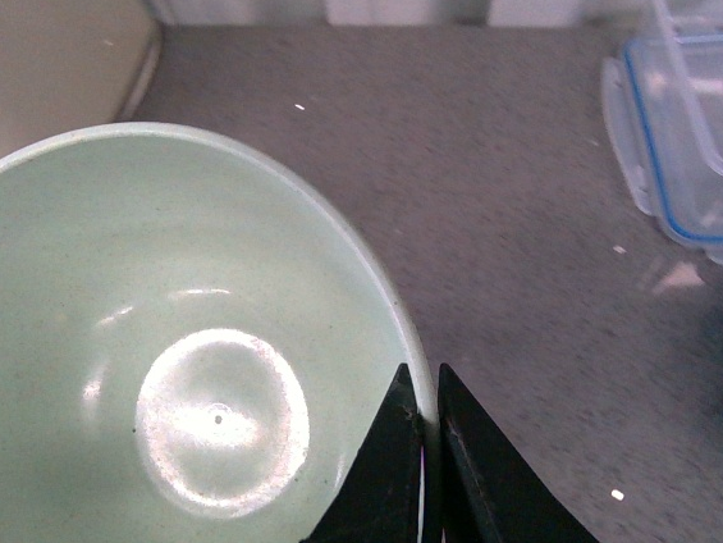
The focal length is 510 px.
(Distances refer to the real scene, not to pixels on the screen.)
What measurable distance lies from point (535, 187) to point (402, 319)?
30.5 cm

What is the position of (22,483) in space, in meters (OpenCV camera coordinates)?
(-0.092, 0.057, 0.138)

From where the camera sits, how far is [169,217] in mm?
130

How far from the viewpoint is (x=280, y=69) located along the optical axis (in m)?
0.457

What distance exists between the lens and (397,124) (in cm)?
40.7

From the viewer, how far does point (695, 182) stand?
0.303m

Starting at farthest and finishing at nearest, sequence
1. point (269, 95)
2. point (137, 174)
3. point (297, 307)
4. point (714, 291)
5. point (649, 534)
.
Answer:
point (269, 95), point (714, 291), point (649, 534), point (297, 307), point (137, 174)

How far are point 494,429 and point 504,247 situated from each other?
0.901ft

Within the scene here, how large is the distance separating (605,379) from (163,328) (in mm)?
247

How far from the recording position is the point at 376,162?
39.1 cm

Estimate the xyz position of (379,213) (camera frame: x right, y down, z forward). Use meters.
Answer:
(0.013, -0.042, 0.368)

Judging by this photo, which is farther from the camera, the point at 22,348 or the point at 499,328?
the point at 499,328

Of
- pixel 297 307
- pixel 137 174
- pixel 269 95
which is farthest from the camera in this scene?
pixel 269 95

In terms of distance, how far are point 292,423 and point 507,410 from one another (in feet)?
0.601

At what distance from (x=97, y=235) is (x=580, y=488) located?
0.257m

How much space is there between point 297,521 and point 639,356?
0.241m

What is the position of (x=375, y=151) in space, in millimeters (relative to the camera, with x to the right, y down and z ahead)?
(11, -94, 396)

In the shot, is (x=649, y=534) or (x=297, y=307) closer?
(x=297, y=307)

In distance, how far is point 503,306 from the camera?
320 mm

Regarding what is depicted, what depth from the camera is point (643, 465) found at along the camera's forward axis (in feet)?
0.874

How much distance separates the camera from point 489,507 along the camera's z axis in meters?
0.065

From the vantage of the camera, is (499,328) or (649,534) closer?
(649,534)

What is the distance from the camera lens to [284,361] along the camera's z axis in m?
0.144
